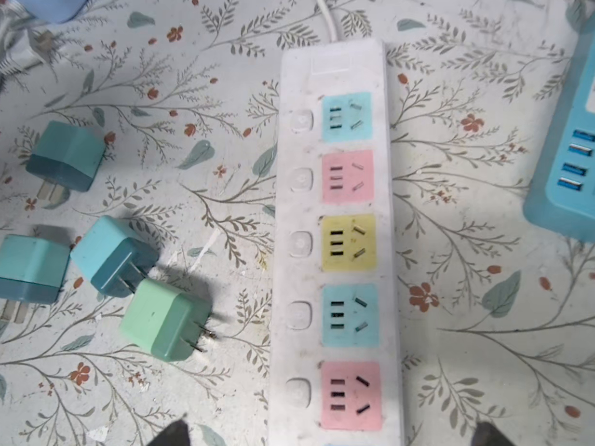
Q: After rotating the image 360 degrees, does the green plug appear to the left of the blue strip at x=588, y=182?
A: Yes.
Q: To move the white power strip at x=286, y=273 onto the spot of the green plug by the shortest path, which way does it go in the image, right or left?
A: Left.
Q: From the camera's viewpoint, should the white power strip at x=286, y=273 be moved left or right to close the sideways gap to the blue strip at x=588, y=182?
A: Right.
